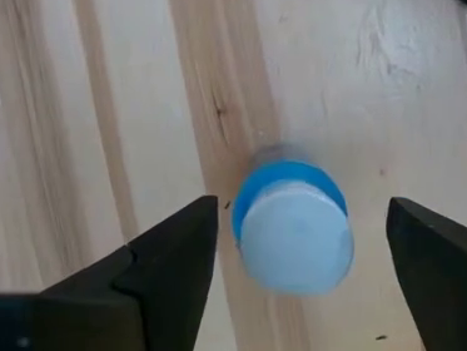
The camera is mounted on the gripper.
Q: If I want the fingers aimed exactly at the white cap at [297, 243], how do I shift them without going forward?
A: That's 0.2cm to the left and 0.7cm down.
